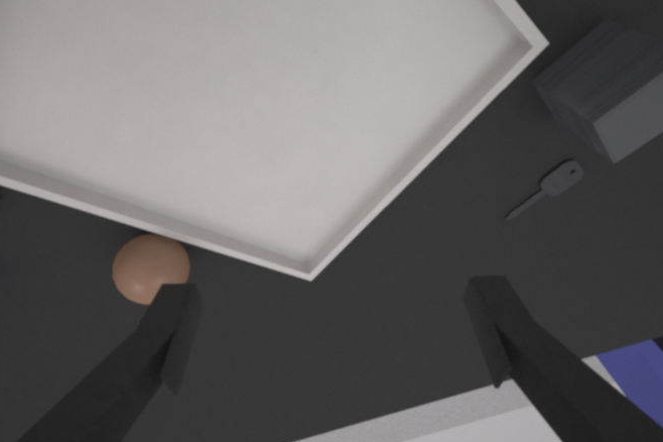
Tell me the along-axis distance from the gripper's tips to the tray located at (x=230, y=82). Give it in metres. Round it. about 0.10 metres
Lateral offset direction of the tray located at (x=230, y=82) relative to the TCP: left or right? left
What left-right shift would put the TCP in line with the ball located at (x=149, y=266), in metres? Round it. left 0.10 metres
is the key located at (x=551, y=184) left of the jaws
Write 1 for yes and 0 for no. 0
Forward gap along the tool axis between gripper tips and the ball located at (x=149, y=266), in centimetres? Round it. about 7 centimetres
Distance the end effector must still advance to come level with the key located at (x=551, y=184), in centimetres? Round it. about 14 centimetres
